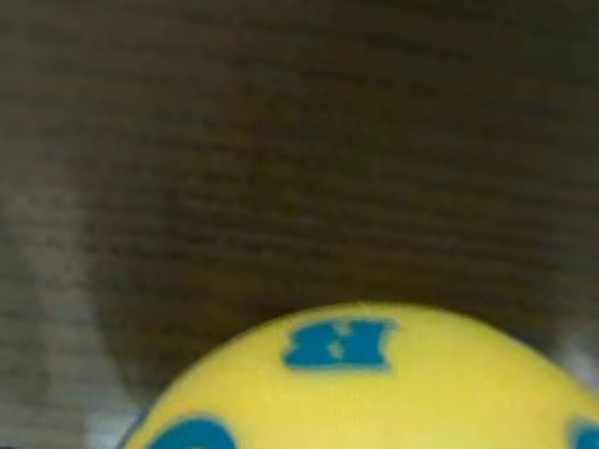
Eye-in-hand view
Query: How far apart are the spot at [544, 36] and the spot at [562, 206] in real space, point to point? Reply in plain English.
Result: It comes to 24 mm.
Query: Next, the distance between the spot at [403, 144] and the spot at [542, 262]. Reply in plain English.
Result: The distance is about 27 mm.
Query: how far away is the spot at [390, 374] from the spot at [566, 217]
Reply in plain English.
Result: Roughly 49 mm in a straight line.
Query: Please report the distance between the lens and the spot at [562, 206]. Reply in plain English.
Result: It's 100 mm away.
